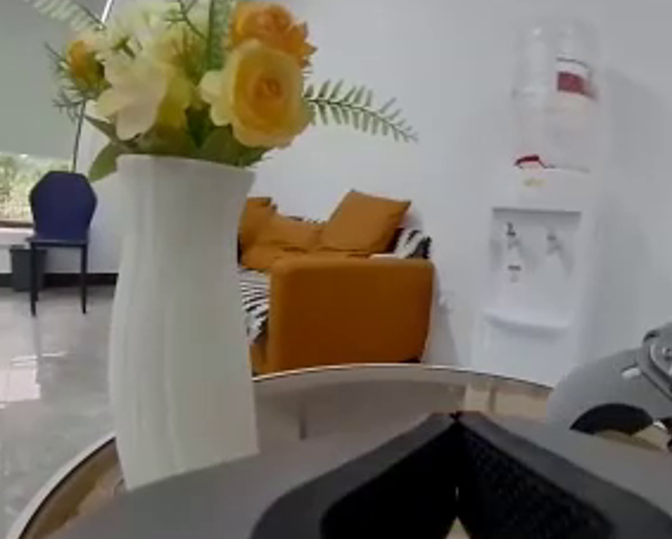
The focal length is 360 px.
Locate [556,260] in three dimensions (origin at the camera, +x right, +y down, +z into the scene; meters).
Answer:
(0.545, -0.015, 0.779)

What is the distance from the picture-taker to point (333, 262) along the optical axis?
1117mm

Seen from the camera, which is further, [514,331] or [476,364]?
[476,364]

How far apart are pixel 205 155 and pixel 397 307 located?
46.32 inches

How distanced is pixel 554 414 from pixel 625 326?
105.8 cm

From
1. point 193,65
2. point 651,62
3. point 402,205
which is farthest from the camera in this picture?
point 402,205

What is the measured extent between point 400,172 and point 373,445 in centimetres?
157.0

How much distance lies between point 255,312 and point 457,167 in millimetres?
920

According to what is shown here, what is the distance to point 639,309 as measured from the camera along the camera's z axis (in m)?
0.836

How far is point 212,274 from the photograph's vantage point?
0.700 ft

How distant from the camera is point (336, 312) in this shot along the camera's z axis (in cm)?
113.7

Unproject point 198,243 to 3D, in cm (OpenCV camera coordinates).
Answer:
(-7.6, -1.3, 20.4)

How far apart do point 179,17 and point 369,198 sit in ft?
4.852

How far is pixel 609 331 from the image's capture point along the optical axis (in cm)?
91.5

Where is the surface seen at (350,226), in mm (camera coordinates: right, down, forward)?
(57, -183, 1558)

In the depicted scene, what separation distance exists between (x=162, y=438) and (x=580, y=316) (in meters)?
0.869

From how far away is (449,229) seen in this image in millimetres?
1369

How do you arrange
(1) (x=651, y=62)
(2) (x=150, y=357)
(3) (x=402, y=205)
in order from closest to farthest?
(2) (x=150, y=357)
(1) (x=651, y=62)
(3) (x=402, y=205)

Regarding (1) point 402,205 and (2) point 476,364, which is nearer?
(2) point 476,364

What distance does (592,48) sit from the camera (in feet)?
2.418

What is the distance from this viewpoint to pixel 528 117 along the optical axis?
841 mm

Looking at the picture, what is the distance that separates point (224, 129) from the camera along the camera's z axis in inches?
7.16

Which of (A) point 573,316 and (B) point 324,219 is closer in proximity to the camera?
(A) point 573,316
